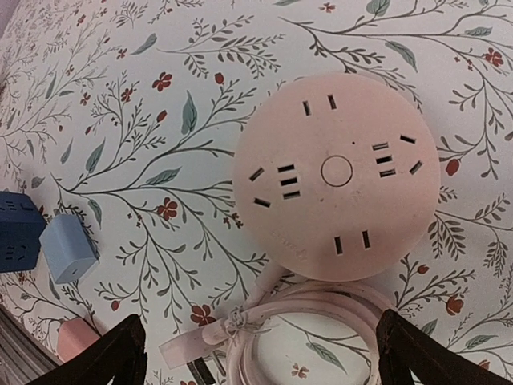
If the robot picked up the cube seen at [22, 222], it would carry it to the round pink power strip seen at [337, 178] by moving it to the right in the frame.
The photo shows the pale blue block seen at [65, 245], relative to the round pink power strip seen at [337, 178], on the left.
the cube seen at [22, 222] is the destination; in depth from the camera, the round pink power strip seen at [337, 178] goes farther
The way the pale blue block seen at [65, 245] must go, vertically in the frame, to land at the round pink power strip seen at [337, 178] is up.
